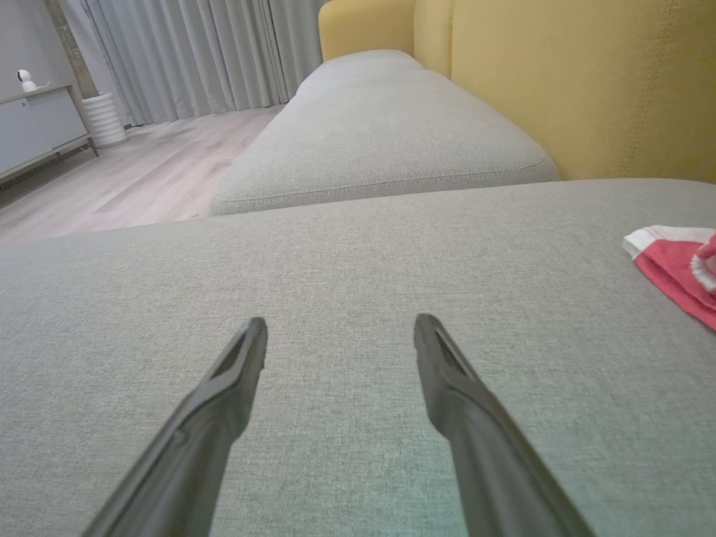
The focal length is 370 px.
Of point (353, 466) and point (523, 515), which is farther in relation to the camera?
point (353, 466)

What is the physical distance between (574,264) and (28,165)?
283.0 cm

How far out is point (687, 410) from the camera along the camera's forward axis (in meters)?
0.154

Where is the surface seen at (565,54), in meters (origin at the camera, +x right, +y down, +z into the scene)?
(0.314, -0.324, 0.590)

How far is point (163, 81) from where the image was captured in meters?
3.410

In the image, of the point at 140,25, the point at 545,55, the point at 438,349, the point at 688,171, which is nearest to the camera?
the point at 438,349

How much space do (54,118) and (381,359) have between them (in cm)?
305.3

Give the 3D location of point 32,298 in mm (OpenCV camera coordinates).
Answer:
(-265, 24, 277)

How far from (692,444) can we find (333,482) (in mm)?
143

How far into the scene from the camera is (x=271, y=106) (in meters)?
3.483

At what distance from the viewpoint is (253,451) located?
6.00 inches

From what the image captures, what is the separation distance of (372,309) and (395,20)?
270.4 cm

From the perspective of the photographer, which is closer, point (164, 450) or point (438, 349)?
point (164, 450)

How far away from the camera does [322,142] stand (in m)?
0.649

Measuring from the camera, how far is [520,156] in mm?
560

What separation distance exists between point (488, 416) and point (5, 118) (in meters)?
2.860

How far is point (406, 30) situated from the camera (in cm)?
243.8

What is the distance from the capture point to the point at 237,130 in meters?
2.768

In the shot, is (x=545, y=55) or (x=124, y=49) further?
(x=124, y=49)

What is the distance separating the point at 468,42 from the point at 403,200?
1023 mm

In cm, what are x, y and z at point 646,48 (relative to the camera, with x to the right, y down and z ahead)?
(33.1, -25.2, 44.4)

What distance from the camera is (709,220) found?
0.957ft

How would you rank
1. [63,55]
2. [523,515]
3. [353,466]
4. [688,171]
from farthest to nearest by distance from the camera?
1. [63,55]
2. [688,171]
3. [353,466]
4. [523,515]
